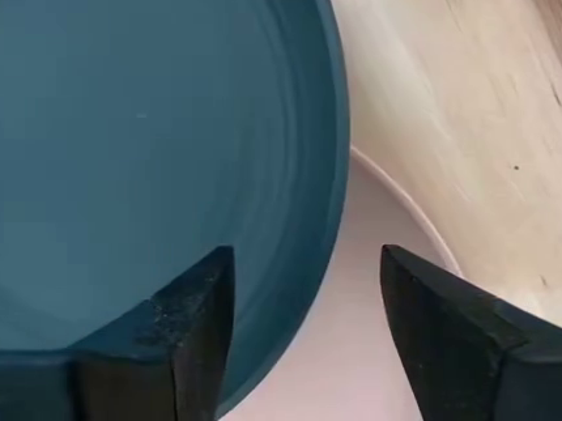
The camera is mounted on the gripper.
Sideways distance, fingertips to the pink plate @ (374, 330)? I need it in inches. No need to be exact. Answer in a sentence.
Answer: To be in line with the pink plate @ (374, 330), the fingertips should slide 1in right.
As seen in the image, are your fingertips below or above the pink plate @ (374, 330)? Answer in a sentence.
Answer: The fingertips appear above the pink plate @ (374, 330) in the image.
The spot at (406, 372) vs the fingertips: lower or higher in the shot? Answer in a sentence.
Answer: The spot at (406, 372) is lower in the shot.
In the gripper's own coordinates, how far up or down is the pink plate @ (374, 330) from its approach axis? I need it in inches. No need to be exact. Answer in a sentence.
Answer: In gripper coordinates, the vertical delta from the gripper's pointing axis to the pink plate @ (374, 330) is 2in down.
